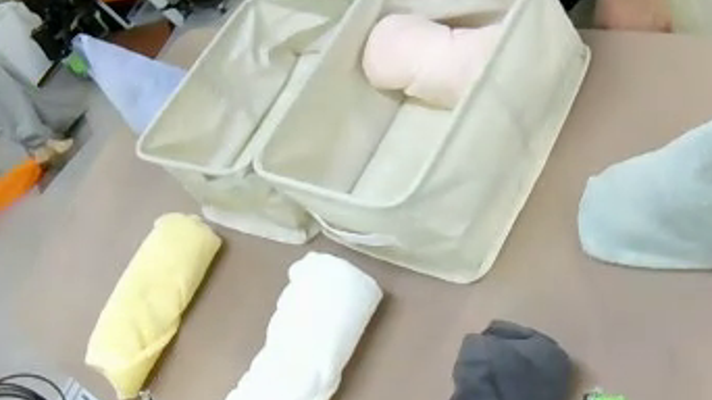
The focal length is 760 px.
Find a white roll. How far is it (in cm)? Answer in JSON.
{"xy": [280, 396], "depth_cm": 64.7}
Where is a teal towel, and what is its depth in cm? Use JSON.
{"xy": [704, 203], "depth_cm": 47.1}
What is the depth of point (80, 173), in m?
3.21
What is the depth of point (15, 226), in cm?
329.1
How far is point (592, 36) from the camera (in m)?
0.77
